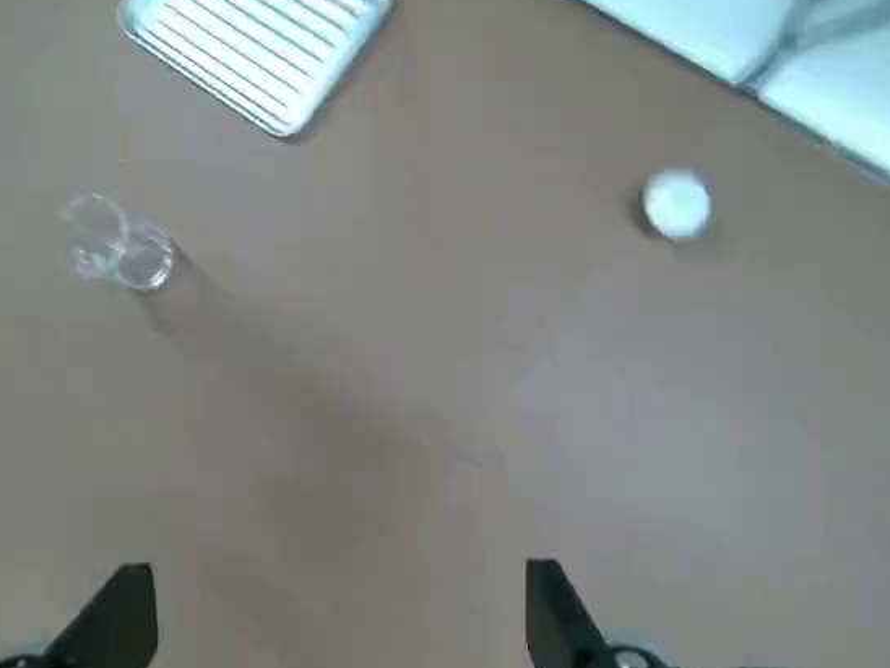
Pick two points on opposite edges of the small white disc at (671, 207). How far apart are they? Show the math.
Actual size ≈ 5.2 cm
Edge pixels: (648, 219), (705, 191)
Size in the image = sqrt((705 - 648)^2 + (219 - 191)^2) = 64 px
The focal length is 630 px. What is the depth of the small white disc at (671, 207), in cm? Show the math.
Depth = focal length * actual size / size in the image = 630 * 5.2 / 64 = 51.2 cm
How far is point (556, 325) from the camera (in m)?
0.59
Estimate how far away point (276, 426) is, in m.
0.63
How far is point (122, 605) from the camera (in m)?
0.12
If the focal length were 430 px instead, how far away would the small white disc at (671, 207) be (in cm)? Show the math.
Depth = focal length * actual size / size in the image = 430 * 5.2 / 64 = 34.9 cm
